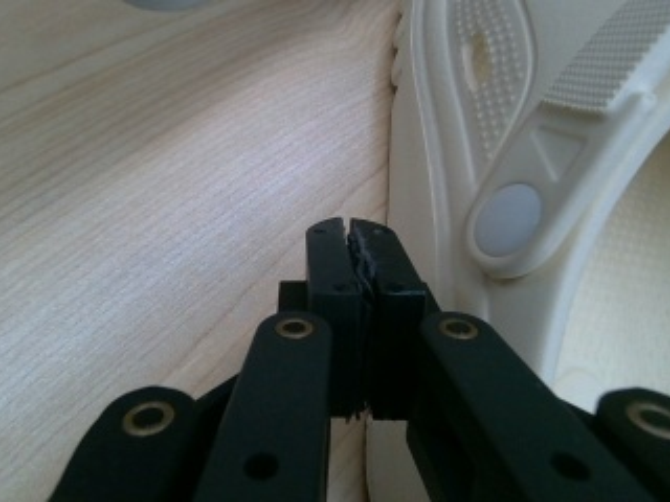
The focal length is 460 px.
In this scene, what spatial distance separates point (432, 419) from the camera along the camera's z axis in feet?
0.244

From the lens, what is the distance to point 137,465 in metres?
0.051

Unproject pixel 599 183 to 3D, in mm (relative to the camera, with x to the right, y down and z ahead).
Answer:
(46, -12, 83)

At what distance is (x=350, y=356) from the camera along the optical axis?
0.081 m

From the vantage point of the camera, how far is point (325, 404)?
5.9cm

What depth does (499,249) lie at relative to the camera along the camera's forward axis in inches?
3.57

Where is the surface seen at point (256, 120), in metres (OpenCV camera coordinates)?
(-0.026, -0.042, 0.145)

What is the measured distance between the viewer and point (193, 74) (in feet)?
0.468

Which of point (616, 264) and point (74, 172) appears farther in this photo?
point (616, 264)

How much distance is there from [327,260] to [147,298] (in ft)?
0.190

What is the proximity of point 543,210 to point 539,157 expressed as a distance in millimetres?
11

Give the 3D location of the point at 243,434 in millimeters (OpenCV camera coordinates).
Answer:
(-11, 22, 53)

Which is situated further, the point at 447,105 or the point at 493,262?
the point at 447,105

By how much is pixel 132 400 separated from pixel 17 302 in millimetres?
73

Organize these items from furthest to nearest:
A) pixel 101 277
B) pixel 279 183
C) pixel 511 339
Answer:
pixel 279 183 > pixel 101 277 > pixel 511 339

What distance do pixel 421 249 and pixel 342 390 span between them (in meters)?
0.046

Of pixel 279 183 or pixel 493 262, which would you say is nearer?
pixel 493 262

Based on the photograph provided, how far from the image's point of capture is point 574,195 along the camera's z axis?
83mm

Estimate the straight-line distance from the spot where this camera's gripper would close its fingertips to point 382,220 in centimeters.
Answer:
4.2

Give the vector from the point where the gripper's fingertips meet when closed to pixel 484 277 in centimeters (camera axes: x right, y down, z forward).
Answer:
(2.9, 0.3, -1.8)

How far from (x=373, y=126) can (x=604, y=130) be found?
0.263 ft

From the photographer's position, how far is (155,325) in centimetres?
11.9

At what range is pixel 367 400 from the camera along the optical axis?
8.5 centimetres

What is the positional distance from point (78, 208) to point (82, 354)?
4.0 centimetres

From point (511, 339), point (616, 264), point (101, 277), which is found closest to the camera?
point (511, 339)

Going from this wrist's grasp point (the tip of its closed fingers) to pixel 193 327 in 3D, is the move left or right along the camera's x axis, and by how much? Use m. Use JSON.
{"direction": "left", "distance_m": 0.040}

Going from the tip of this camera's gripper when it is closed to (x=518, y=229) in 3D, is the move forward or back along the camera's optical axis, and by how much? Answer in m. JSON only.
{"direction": "back", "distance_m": 0.023}
